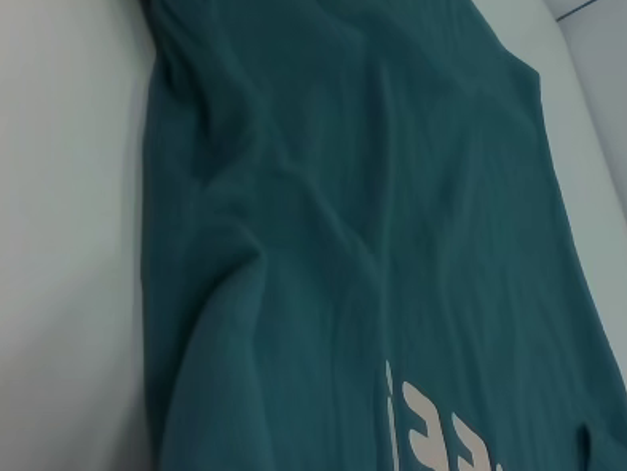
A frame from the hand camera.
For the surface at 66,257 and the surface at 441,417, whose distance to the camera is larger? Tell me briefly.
Looks like the surface at 441,417.

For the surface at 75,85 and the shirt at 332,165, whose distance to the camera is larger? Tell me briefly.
Looks like the shirt at 332,165.

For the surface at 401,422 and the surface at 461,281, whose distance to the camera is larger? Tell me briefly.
Looks like the surface at 461,281.

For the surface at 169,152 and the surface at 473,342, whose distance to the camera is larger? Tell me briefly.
Looks like the surface at 473,342.

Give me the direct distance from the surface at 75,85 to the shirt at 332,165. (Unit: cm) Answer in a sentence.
I'd say 14.8 centimeters.

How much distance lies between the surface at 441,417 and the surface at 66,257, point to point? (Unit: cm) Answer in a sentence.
The distance is about 20.5 centimeters.

